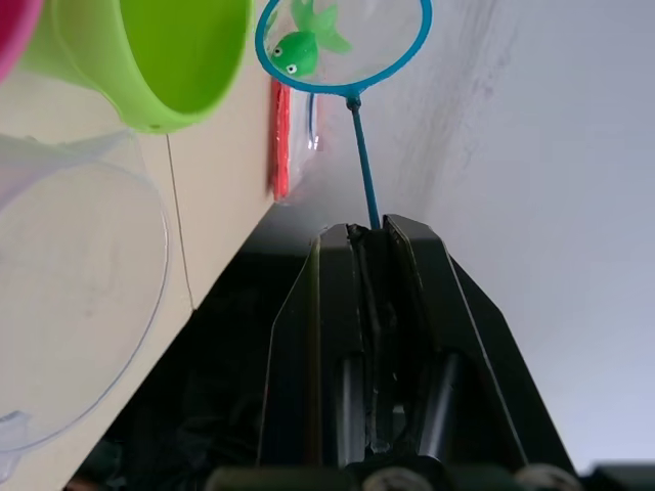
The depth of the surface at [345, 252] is 74 millimeters.
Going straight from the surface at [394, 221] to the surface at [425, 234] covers 9 millimeters.
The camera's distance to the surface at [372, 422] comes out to 68 millimeters.
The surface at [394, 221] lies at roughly 84 millimeters from the camera.
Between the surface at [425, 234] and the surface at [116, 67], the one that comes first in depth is the surface at [425, 234].
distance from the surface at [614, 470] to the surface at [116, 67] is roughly 178 millimeters
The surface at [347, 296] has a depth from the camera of 66 millimeters.
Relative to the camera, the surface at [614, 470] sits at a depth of 60 millimeters.
